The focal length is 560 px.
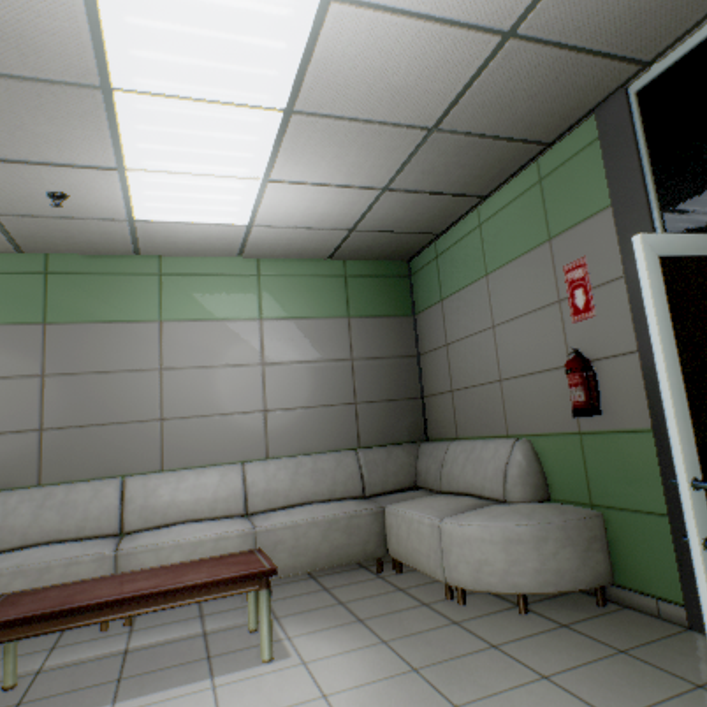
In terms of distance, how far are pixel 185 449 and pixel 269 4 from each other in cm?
438

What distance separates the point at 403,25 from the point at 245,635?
4005mm

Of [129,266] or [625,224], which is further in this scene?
[129,266]

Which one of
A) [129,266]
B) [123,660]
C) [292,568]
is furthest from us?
[129,266]

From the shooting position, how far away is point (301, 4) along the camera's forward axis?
2.58m

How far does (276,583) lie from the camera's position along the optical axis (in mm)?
5551

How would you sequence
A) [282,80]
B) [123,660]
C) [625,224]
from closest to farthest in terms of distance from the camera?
[282,80] < [625,224] < [123,660]

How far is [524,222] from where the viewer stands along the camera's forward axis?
4520 millimetres

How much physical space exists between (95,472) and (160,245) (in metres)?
2.22

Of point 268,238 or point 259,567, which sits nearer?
point 259,567

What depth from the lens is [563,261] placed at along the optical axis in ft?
13.4

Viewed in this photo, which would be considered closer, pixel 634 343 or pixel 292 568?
pixel 634 343

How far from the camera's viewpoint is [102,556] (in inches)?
189

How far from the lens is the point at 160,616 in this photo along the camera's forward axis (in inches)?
196

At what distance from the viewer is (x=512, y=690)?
9.15 feet

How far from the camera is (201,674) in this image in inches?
142

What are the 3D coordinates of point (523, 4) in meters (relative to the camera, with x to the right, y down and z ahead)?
(0.85, -1.75, 2.60)

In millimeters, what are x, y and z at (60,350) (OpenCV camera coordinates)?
(-2737, -58, 5741)

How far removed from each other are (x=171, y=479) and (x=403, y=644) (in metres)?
2.97

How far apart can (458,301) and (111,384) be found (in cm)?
351

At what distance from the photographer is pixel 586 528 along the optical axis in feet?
12.2

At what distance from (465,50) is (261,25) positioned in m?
1.09

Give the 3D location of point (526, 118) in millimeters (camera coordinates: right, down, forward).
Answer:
(1209, -1634, 3670)
